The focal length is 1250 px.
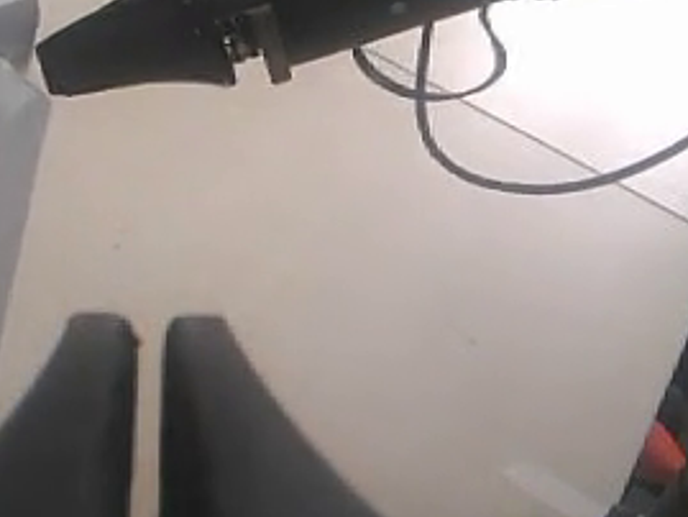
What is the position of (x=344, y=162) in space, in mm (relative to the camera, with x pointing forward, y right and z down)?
(856, 0, -65)

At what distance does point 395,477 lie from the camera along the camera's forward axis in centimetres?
68.4

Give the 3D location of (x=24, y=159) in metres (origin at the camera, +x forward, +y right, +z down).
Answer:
(0.450, -0.117, -0.035)

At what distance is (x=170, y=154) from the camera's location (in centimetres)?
80.9

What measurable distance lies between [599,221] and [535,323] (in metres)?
0.125

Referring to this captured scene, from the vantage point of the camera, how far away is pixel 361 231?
0.811 metres

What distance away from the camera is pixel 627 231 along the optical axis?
0.893 metres

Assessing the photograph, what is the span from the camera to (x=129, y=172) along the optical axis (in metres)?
0.783

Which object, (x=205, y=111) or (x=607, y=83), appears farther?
(x=607, y=83)

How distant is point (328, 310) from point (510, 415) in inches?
4.54

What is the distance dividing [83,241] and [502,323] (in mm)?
259

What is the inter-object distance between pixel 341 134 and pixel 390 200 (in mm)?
67

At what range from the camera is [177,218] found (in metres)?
0.767

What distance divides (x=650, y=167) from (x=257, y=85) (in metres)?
0.294

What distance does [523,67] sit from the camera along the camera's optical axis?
100.7 centimetres

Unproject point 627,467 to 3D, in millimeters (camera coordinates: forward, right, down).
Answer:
(748, 154, 113)

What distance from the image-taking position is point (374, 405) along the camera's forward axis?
713mm

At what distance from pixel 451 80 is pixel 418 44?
0.043m

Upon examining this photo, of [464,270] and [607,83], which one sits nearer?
[464,270]

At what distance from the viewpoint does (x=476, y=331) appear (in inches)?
30.75
